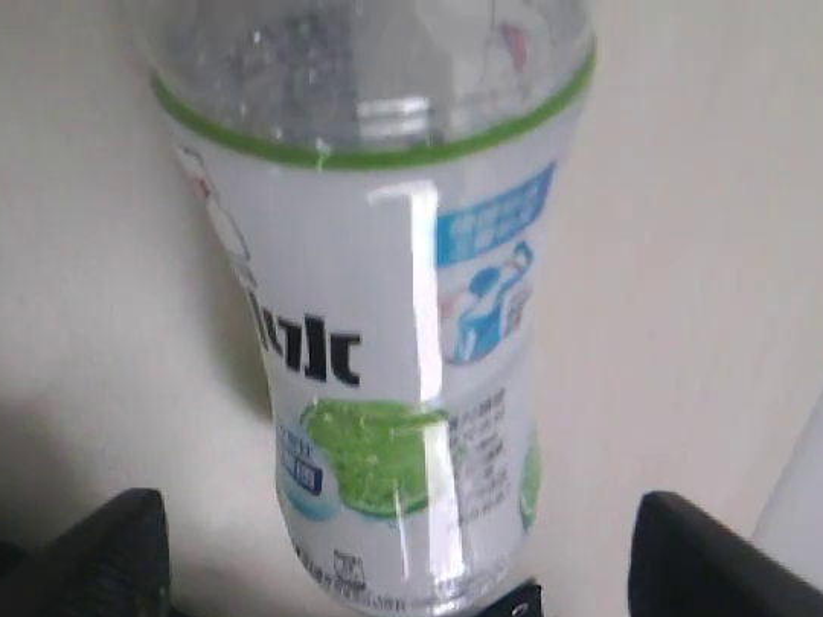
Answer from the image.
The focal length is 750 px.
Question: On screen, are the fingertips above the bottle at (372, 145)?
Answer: no

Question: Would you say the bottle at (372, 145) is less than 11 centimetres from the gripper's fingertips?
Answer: yes

